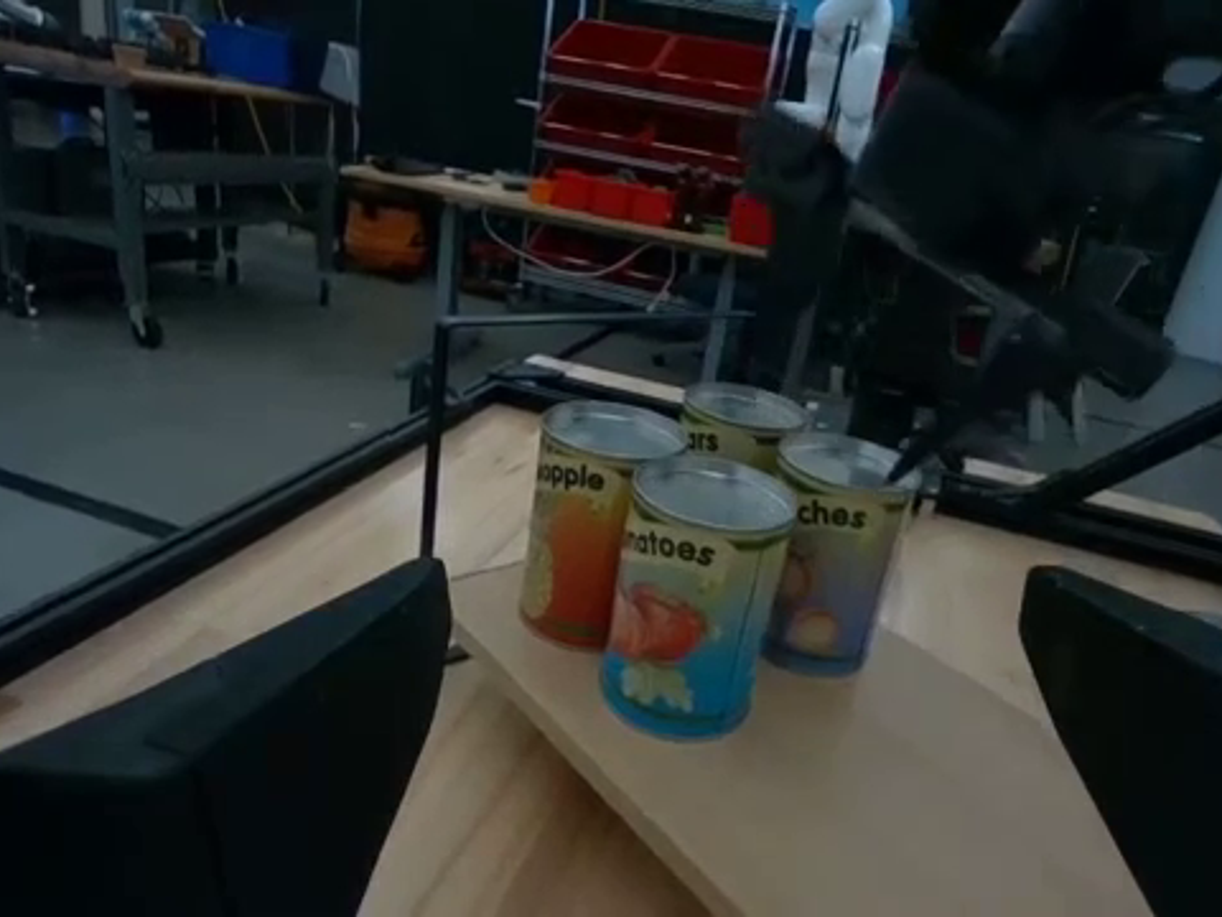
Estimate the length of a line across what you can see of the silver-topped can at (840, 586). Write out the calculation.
Actual span: about 11.2 cm
Edges: (833, 673), (852, 439)
Span in pixels = sqrt((852 - 833)^2 + (673 - 439)^2) = 235 px
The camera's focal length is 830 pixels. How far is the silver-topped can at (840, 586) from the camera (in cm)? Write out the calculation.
Depth = focal length * actual span / span in pixels = 830 * 11.2 / 235 = 39.6 cm
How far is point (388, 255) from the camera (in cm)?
461.0
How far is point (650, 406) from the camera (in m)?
0.850
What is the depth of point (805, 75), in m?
2.698
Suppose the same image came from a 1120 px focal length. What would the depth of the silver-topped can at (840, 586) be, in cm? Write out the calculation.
Depth = focal length * actual span / span in pixels = 1120 * 11.2 / 235 = 53.4 cm
